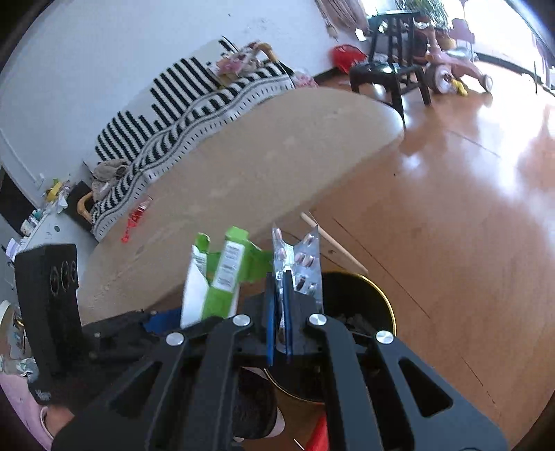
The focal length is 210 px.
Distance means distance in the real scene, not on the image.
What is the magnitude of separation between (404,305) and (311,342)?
0.579 metres

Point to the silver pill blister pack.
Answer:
(305, 260)

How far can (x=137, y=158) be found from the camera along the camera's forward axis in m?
1.360

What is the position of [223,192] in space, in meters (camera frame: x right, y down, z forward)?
(-0.092, -0.059, 0.348)

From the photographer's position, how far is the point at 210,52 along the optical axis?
1.222 meters

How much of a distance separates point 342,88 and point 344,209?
57.10 inches

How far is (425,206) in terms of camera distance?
632 millimetres

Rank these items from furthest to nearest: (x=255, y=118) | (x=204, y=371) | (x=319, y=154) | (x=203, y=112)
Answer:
(x=203, y=112) → (x=255, y=118) → (x=319, y=154) → (x=204, y=371)

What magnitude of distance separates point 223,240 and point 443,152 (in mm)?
1007

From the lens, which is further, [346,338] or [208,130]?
[208,130]

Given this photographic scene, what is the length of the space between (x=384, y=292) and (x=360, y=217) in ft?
0.982

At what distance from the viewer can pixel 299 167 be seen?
29.0cm

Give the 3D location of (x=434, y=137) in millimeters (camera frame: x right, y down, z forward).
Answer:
(781, -451, 785)

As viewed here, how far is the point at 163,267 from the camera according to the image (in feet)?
0.985

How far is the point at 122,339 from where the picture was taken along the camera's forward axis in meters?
0.087

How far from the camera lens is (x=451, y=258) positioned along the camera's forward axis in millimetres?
493

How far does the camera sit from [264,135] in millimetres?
420

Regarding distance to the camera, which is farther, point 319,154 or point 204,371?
point 319,154
